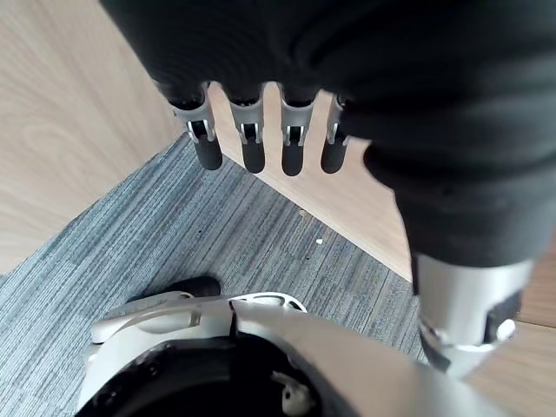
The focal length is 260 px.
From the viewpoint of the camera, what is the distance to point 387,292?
28.13 inches

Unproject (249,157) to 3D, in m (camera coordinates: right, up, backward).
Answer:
(-0.025, 0.040, -0.178)

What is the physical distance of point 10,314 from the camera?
1.581ft

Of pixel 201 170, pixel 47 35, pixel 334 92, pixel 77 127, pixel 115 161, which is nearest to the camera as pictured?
pixel 334 92

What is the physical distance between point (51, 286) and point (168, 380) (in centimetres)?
57.5

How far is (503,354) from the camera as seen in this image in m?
0.57

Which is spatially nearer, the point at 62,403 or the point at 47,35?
the point at 47,35

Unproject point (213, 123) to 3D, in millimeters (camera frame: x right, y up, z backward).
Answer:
(-38, 48, -137)

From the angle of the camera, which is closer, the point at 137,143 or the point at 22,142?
the point at 22,142

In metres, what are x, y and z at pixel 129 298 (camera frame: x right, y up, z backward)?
(-0.321, -0.169, -0.542)

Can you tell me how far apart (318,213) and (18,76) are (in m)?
0.55

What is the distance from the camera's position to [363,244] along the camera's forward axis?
68.7 centimetres

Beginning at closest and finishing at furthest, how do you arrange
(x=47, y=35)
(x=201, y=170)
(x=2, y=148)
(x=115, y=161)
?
(x=47, y=35), (x=2, y=148), (x=115, y=161), (x=201, y=170)

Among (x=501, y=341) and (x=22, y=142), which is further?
(x=22, y=142)

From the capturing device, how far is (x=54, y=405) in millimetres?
481

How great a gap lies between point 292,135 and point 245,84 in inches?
3.16

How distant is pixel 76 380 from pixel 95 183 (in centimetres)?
37.8

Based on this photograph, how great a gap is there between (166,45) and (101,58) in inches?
11.44

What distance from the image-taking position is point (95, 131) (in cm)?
35.0

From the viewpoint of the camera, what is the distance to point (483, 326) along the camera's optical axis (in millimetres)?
60

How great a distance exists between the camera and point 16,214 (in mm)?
350

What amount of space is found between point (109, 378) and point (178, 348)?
0.03m

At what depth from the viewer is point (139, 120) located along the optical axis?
16.14 inches
